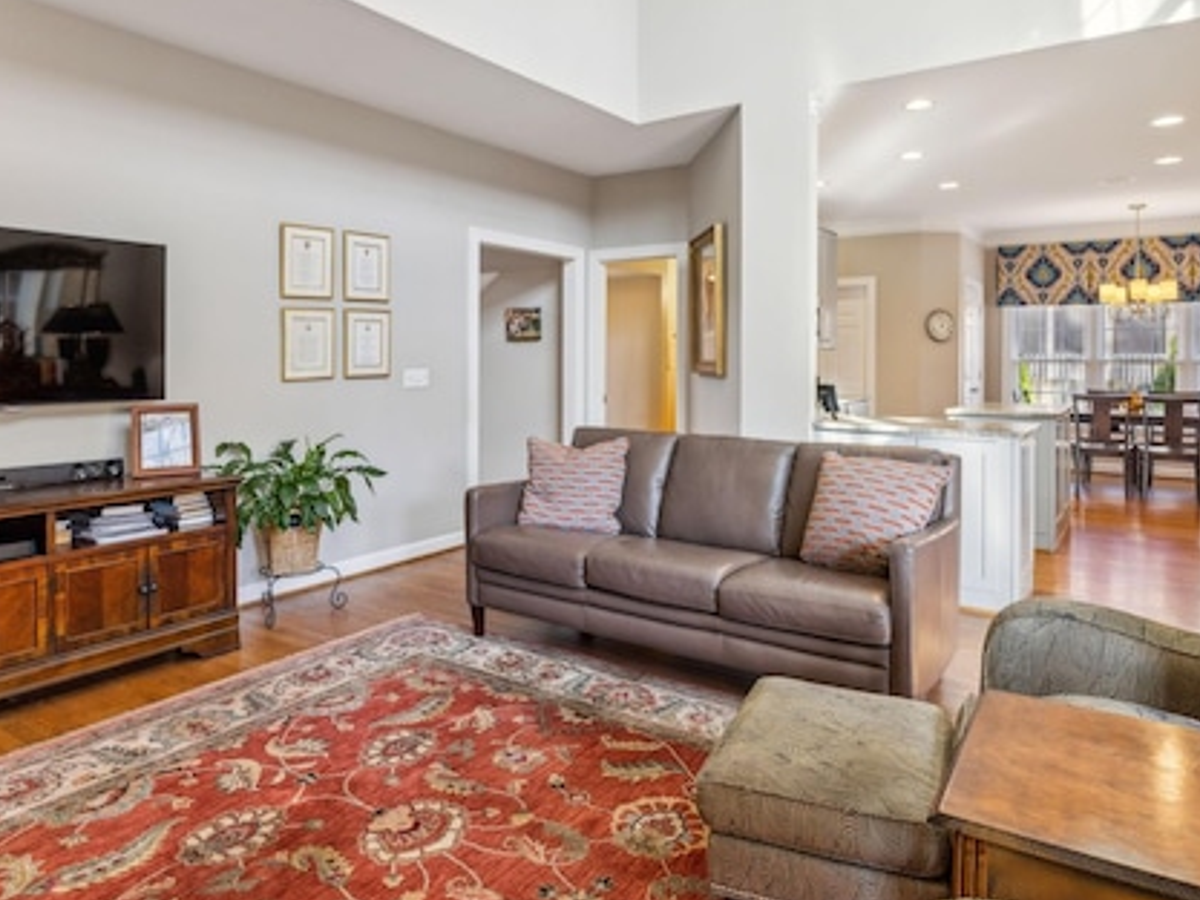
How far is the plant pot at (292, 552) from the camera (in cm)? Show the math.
Edge pixels: (256, 551), (320, 551)
True span ≈ 30.4 cm
Span in pixels = 320 − 256 = 64 px
Focal length ≈ 840 px
Depth = focal length × true span / span in pixels = 840 × 30.4 / 64 = 399.0 cm
